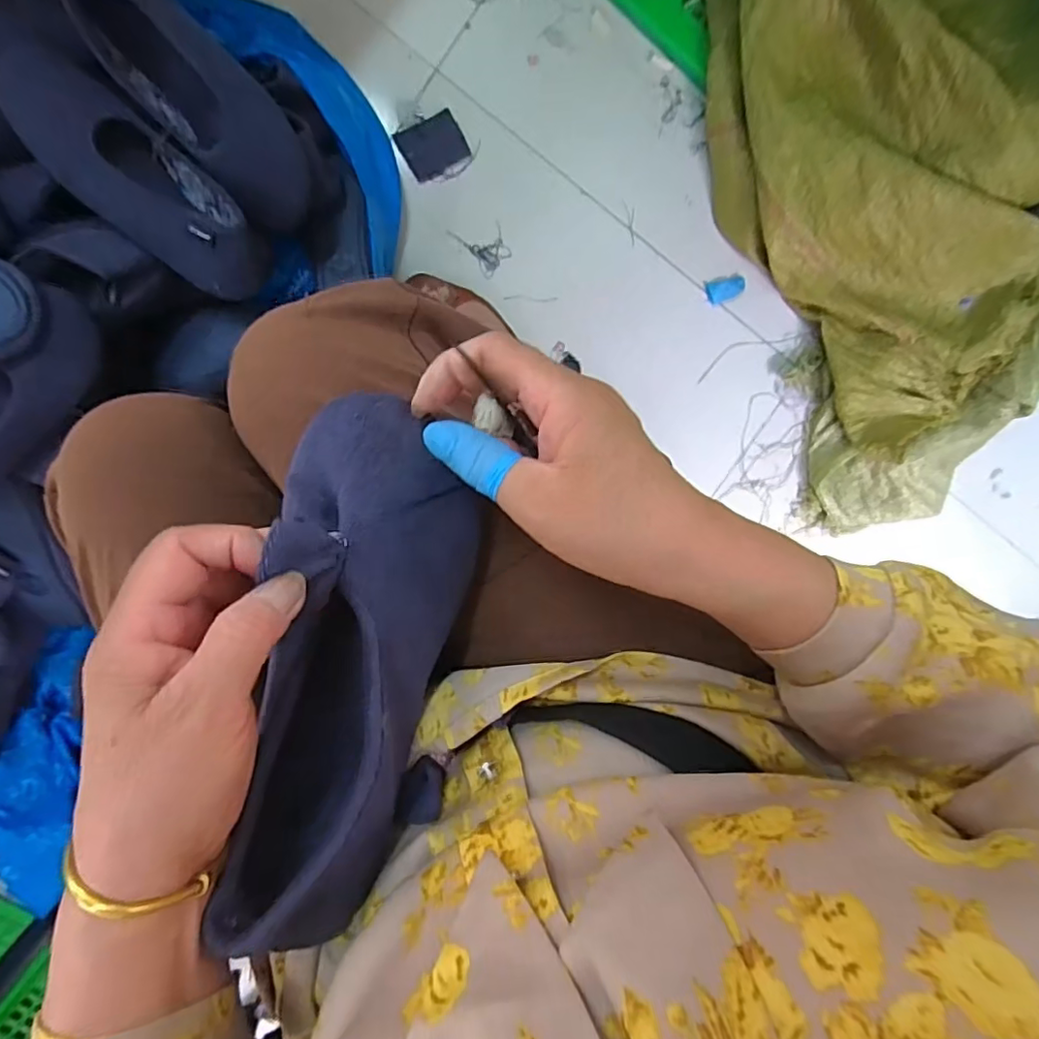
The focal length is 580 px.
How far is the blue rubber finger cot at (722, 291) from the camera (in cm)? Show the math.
Edges: (705, 294), (745, 283)
Real size parallel to the image plane ~ 5.6 cm
Size in pixels = sqrt((745 - 705)**2 + (294 - 283)**2) = 41 px
Distance = focal length * real size / size in pixels = 580 * 5.6 / 41 = 79.2 cm
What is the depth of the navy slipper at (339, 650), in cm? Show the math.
Edges: (393, 395), (303, 948)
Real size parallel to the image plane ~ 25.0 cm
Size in pixels = sqrt((393 - 303)**2 + (948 - 395)**2) = 560 px
Distance = focal length * real size / size in pixels = 580 * 25.0 / 560 = 25.9 cm
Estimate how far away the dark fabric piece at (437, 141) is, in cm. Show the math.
Edges: (404, 161), (463, 132)
Real size parallel to the image plane ~ 8.1 cm
Size in pixels = sqrt((463 - 404)**2 + (161 - 132)**2) = 66 px
Distance = focal length * real size / size in pixels = 580 * 8.1 / 66 = 71.2 cm
